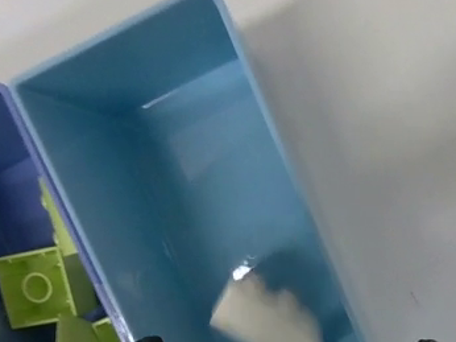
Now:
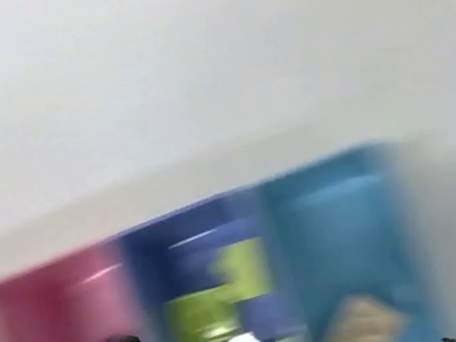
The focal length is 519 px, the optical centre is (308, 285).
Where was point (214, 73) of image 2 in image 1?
out of view
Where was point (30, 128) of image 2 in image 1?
out of view
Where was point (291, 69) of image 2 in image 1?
out of view
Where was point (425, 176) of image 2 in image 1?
[316, 62]
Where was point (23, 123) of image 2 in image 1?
out of view
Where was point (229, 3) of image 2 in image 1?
out of view
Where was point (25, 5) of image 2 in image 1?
out of view
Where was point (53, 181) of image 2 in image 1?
out of view
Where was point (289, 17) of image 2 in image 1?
out of view
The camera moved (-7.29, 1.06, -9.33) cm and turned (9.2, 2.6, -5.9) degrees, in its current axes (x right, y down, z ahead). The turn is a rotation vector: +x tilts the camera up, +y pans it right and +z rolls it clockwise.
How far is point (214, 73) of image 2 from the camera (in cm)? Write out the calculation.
In image 1: out of view, so can't triangulate
Estimated depth ≈ 33.1 cm
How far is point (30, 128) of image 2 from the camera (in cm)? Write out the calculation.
In image 1: out of view, so can't triangulate
Estimated depth ≈ 33.5 cm
